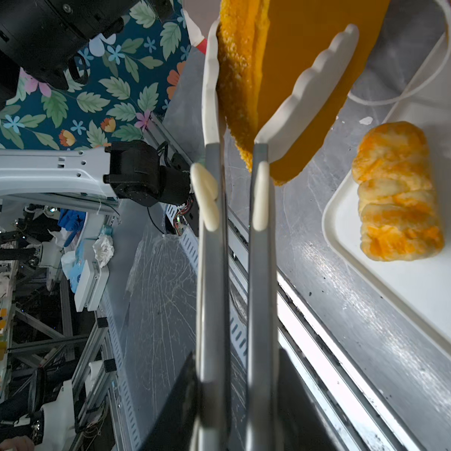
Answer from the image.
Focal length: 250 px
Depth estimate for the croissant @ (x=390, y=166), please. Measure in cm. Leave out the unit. 20.7
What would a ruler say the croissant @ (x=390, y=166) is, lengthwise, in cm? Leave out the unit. 10.7
